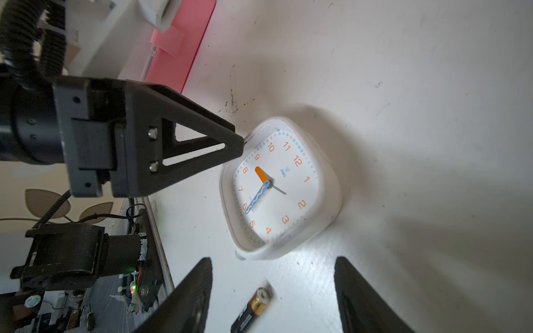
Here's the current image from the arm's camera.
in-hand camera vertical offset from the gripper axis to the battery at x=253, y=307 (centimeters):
8 down
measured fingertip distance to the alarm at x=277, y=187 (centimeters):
6
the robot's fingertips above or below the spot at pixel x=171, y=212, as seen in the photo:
below
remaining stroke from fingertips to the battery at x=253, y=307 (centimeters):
3
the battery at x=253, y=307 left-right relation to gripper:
left
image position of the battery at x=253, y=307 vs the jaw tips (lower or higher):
lower
